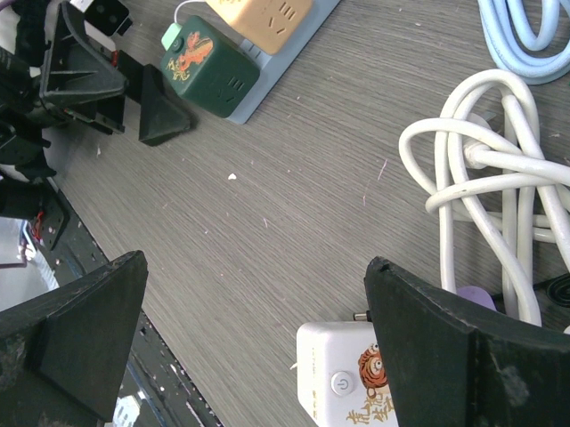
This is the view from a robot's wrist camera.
Sliding the dark green cube near <209, 71> over to the white adapter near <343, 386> would move it in the image in this vertical direction: down.
To reach the white adapter, the dark green cube near <209, 71> would have to move horizontally in the image, toward the right.
toward the dark green cube near <209, 71>, the camera-relative depth direction for the white adapter: farther
